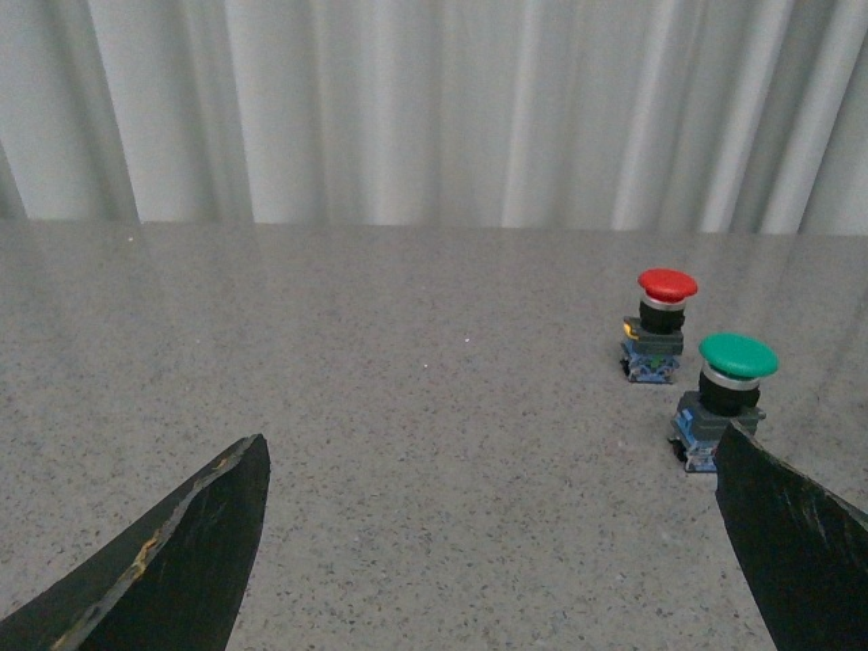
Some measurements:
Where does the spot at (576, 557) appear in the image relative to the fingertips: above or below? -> The spot at (576, 557) appears below the fingertips in the image.
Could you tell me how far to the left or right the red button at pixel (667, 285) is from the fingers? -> Just about 6in right.
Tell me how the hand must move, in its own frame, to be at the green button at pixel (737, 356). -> It's 6in right, 3in down and 6in forward in the gripper's frame.
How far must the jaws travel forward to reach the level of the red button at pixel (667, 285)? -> Approx. 10in.
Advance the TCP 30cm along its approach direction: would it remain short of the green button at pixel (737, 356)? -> No
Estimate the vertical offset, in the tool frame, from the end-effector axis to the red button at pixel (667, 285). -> The TCP, moving up or down in the gripper's own frame to center on the red button at pixel (667, 285), needs to go 3in down.
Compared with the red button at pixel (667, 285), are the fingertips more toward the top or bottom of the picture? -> The fingertips are closer to the bottom edge than the red button at pixel (667, 285).
